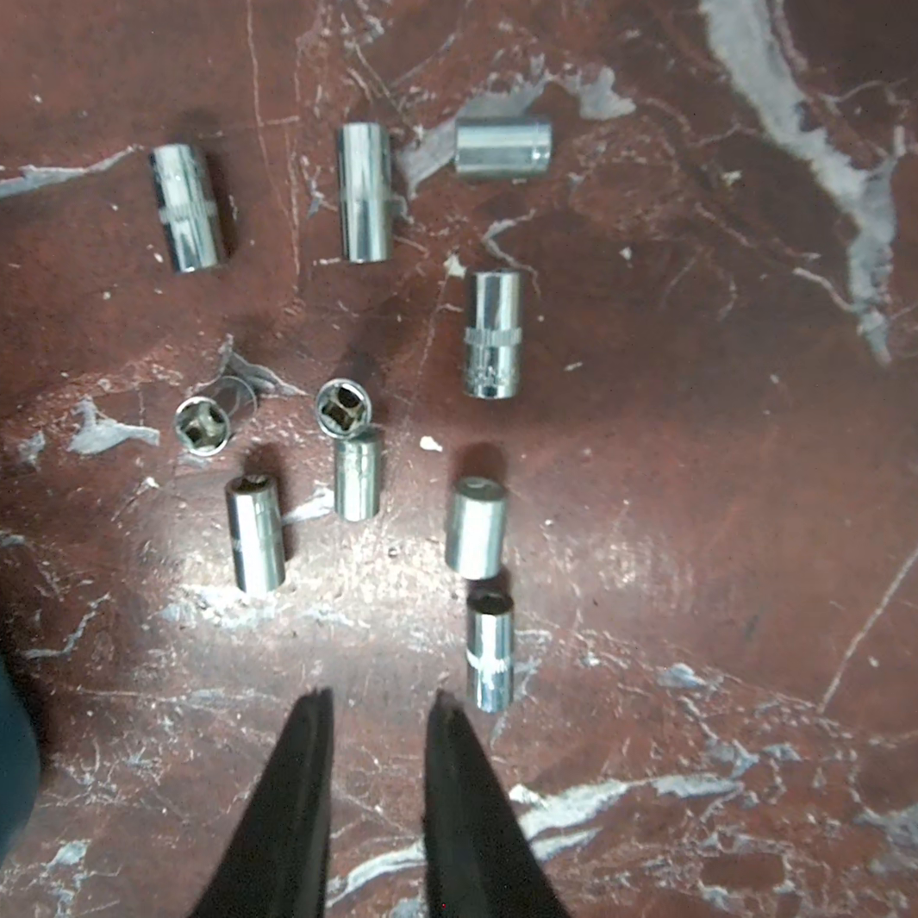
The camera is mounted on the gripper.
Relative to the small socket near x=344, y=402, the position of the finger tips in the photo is lower.
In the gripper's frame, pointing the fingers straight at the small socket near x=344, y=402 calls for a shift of 7 mm left and 31 mm up.
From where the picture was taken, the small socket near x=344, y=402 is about 123 mm away.
